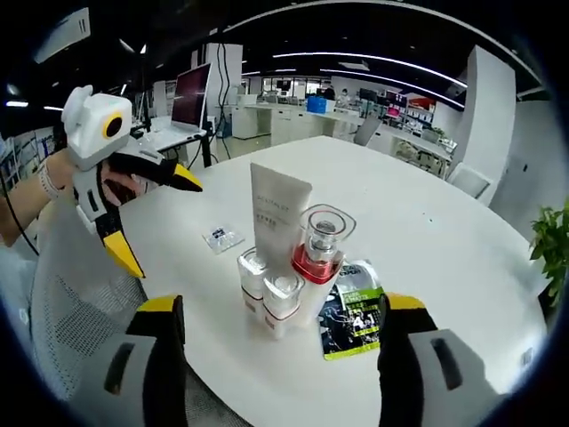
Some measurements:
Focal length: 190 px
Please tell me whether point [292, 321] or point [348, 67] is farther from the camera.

point [348, 67]

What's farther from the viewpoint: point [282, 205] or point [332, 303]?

point [332, 303]

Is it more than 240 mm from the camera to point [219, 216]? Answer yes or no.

yes

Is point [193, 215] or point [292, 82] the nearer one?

point [193, 215]

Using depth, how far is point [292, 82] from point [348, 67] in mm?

1822

